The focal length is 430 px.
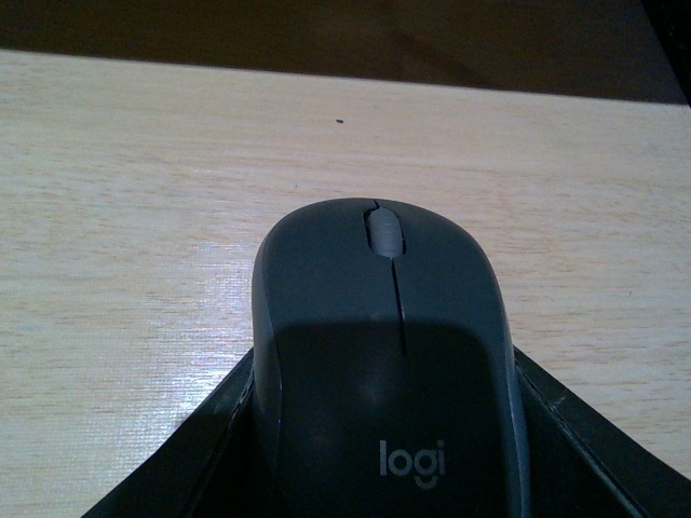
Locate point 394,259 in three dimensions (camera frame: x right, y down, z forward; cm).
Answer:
(1.0, -0.1, 8.9)

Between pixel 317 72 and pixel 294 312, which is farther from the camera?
pixel 317 72

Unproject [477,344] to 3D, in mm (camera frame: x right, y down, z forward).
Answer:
(25, 15, 82)

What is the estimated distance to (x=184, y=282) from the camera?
0.115 metres

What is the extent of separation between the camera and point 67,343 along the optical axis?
0.104 meters

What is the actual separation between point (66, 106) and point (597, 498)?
166mm

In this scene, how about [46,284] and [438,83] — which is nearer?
[46,284]

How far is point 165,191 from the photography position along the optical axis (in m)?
0.125

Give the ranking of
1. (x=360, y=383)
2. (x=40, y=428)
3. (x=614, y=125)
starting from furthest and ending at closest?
(x=614, y=125) → (x=40, y=428) → (x=360, y=383)

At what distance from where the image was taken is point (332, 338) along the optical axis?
0.258 feet

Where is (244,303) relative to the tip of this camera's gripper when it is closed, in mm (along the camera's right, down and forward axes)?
(-35, -12, 14)

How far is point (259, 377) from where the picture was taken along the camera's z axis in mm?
80

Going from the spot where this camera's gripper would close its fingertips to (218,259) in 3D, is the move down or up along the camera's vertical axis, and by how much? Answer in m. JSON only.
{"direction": "up", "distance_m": 0.024}

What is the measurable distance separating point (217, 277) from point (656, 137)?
0.559 ft

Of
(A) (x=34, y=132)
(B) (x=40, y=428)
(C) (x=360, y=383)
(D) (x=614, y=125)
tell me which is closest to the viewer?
(C) (x=360, y=383)

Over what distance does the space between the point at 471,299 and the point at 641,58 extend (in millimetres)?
168

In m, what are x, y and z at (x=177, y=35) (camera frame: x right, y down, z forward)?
(-0.060, -0.081, 0.151)

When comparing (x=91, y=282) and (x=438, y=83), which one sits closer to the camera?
(x=91, y=282)

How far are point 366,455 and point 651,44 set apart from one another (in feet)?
0.714

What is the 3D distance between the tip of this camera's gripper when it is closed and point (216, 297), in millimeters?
47

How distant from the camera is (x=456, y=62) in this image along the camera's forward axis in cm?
16.5

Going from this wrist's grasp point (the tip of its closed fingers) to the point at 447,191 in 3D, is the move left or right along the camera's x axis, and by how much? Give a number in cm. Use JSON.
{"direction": "right", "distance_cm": 2.5}

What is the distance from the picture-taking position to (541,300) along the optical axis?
0.417 feet

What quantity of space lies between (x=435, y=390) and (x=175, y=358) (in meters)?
0.066

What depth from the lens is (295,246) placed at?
0.093 metres

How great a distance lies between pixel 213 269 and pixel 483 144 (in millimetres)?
100

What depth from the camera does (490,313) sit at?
8.8 centimetres
